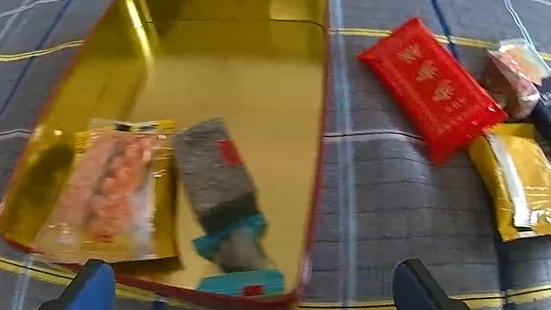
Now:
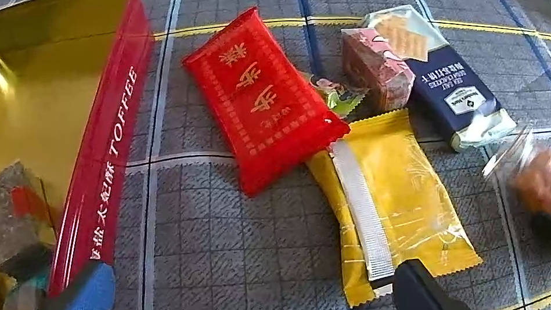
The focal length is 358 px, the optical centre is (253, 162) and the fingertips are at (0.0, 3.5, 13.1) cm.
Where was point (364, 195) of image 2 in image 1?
[513, 175]
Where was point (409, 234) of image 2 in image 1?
[543, 205]
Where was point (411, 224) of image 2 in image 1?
[543, 198]
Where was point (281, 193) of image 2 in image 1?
[453, 168]
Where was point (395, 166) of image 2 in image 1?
[528, 158]
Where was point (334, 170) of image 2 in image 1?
[493, 154]
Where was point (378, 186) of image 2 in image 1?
[520, 170]
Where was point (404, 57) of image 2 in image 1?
[528, 79]
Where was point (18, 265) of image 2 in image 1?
[217, 214]
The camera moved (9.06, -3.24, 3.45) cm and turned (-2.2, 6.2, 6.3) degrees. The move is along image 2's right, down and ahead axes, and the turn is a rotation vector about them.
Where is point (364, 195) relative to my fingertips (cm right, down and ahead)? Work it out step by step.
Same point in image 1: (513, 175)
Lens distortion: too large to triangulate
Depth by eye ≈ 15.9 cm
Right of the camera ≈ 5.1 cm
Down from the camera ≈ 1.5 cm
Offset = (right, down, depth) - fingertips = (5.1, 1.5, 15.9) - (0.0, 3.5, 13.1) = (5.1, -2.0, 2.8) cm
Between the fingers? no
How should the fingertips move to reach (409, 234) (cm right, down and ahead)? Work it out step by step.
Same point in image 1: (543, 205)
Lens distortion: too large to triangulate
Depth by eye ≈ 14.7 cm
Right of the camera ≈ 6.9 cm
Down from the camera ≈ 3.2 cm
Offset = (right, down, depth) - fingertips = (6.9, 3.2, 14.7) - (0.0, 3.5, 13.1) = (6.9, -0.3, 1.6) cm
Between the fingers? no
